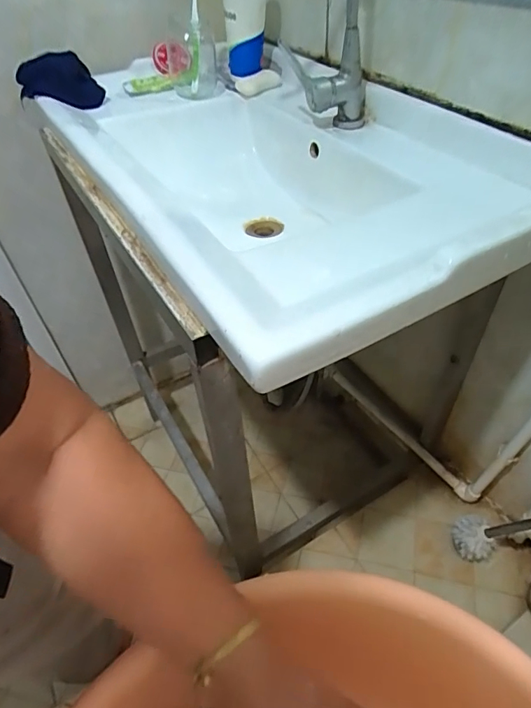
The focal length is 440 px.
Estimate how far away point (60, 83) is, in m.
0.666
